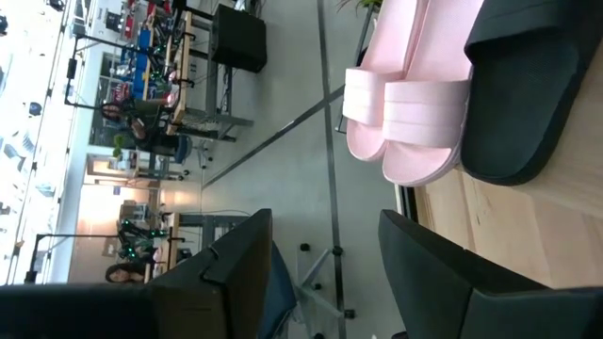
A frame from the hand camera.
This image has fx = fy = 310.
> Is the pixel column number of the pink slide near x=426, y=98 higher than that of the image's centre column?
yes
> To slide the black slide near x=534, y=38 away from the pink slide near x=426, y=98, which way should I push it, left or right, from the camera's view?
right
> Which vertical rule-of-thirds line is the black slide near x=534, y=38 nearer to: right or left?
right
